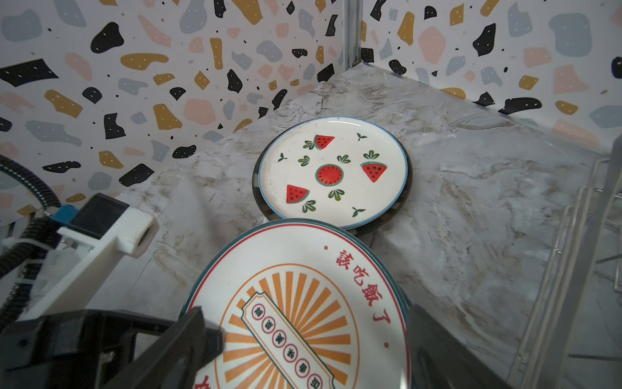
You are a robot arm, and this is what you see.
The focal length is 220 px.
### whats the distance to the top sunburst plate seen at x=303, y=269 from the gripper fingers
100 mm

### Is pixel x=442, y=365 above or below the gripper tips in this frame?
below

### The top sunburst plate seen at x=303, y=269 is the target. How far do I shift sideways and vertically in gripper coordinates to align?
1 mm to the left, then 57 mm down

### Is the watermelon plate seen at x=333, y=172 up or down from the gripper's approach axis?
down

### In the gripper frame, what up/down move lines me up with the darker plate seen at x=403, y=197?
36 mm down

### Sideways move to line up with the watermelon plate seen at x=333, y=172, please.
42 mm to the right

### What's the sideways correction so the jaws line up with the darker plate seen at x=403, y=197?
120 mm to the right

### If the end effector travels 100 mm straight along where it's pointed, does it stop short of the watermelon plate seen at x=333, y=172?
yes

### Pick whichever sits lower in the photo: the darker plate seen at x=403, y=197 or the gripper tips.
the gripper tips

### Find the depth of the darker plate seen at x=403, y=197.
263 mm

